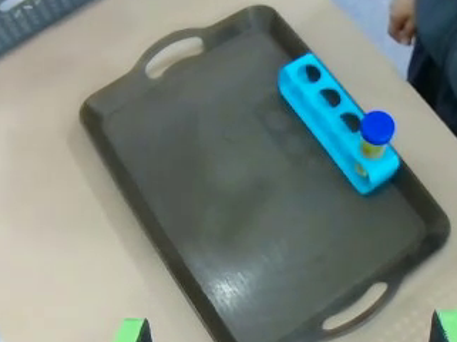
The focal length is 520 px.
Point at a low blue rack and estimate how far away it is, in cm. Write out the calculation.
Pixel: (322, 104)
Edge pixels: (291, 63), (384, 181)
Size in the image = sqrt((384 - 291)^2 + (181 - 63)^2) = 150 px
Actual size: about 17.2 cm
Depth = focal length * actual size / size in the image = 520 * 17.2 / 150 = 59.6 cm
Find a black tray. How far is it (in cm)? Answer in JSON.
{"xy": [252, 218], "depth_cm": 57.9}
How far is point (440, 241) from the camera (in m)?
0.551
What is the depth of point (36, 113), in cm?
62.7
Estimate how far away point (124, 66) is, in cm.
65.3
